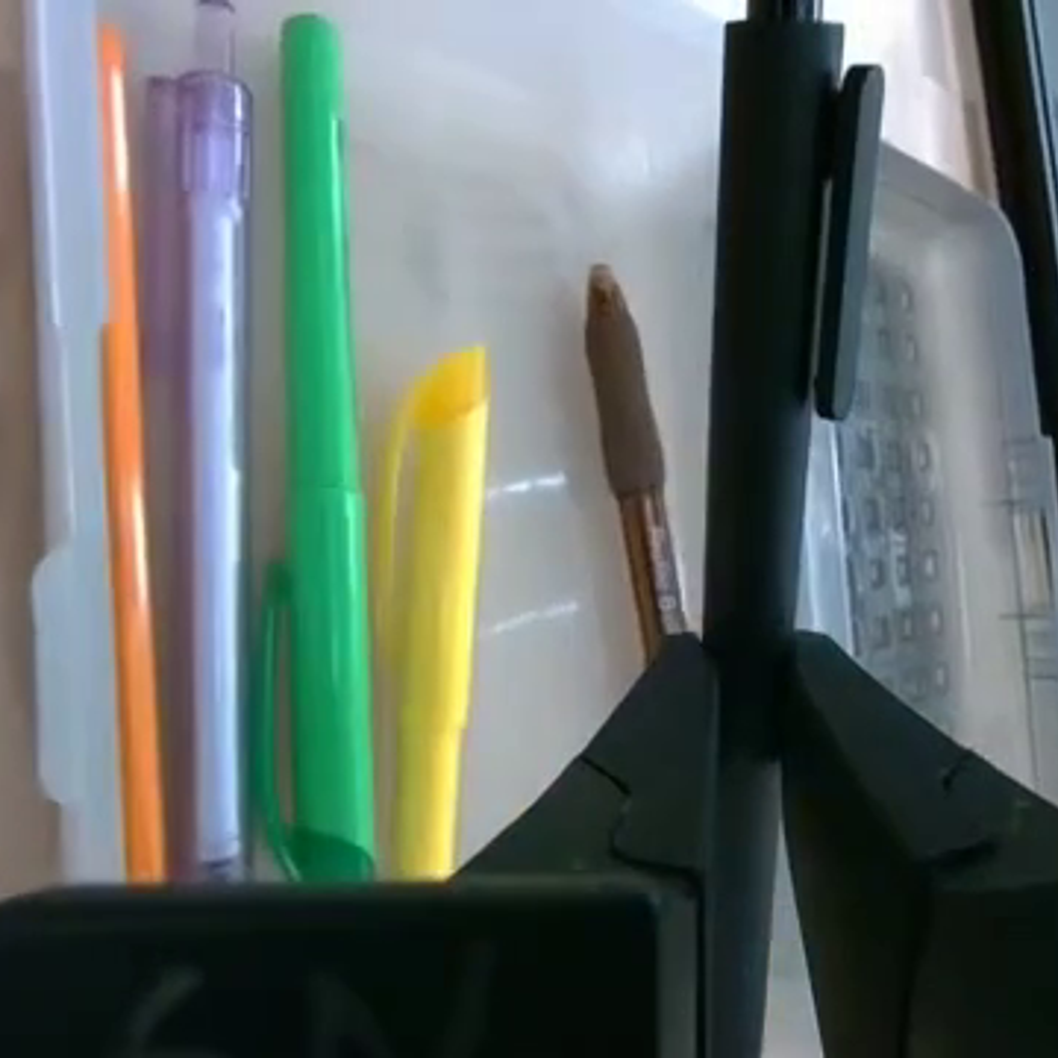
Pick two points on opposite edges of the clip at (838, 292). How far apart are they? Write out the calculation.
Real span ≈ 3.1 cm
Edge pixels: (826, 418), (862, 64)
Apparent span = √((862 - 826)² + (418 - 64)²) = 356 px
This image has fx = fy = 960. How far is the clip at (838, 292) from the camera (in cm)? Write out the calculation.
Depth = focal length · real span / apparent span = 960 · 3.1 / 356 = 8.4 cm
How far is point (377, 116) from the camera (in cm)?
16.9
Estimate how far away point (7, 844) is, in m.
0.116
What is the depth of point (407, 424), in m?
0.166
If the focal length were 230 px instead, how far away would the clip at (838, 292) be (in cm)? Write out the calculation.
Depth = focal length · real span / apparent span = 230 · 3.1 / 356 = 2.0 cm
